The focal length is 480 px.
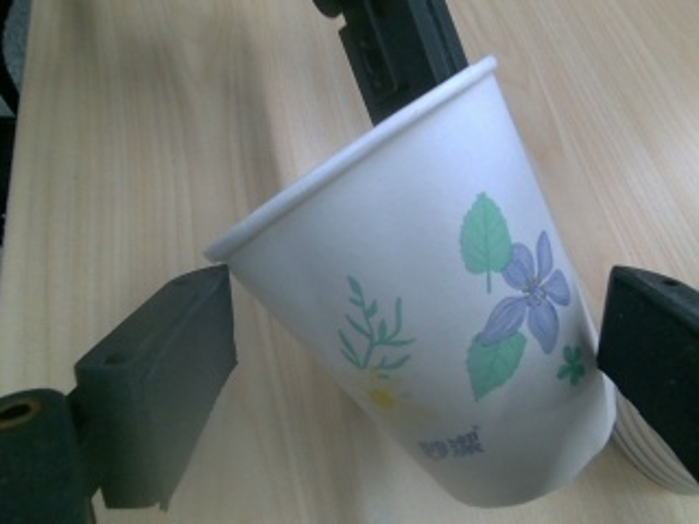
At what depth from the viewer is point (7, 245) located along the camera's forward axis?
17.8 centimetres

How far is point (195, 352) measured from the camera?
0.079 m

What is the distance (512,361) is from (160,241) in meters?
0.151

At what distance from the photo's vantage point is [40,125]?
0.204 m

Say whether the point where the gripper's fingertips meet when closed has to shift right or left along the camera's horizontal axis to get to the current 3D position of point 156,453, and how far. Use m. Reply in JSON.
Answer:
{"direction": "left", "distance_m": 0.042}

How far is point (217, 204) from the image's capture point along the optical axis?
20.1 centimetres

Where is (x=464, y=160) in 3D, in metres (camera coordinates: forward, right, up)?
(0.072, 0.018, 0.016)

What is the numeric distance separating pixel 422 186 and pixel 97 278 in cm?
15.0

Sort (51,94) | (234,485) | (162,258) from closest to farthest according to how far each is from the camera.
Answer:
1. (234,485)
2. (162,258)
3. (51,94)

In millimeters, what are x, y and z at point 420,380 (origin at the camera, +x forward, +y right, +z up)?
(81, 12, -20)

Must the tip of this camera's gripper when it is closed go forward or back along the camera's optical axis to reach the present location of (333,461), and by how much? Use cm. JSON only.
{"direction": "forward", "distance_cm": 5.0}

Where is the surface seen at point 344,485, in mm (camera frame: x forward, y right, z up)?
(159, -2, -75)

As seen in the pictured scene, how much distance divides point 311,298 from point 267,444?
102mm

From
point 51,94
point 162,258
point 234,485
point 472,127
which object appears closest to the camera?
point 472,127

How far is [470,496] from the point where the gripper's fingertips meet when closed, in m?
0.052

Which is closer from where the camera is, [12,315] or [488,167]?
[488,167]

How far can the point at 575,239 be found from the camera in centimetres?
23.1

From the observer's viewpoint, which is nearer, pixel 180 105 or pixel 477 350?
pixel 477 350

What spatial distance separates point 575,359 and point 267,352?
0.114 metres

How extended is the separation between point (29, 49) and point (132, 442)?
0.230 meters

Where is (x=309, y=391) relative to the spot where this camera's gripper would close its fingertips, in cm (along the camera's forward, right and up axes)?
(6.0, -2.9, -4.0)

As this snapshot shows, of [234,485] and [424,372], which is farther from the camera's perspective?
[234,485]

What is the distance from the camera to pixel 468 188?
2.88 inches

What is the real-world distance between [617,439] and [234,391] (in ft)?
0.488

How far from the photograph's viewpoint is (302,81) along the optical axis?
0.803 ft

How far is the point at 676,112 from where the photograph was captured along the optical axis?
11.91 inches

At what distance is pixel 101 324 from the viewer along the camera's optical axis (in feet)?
0.559
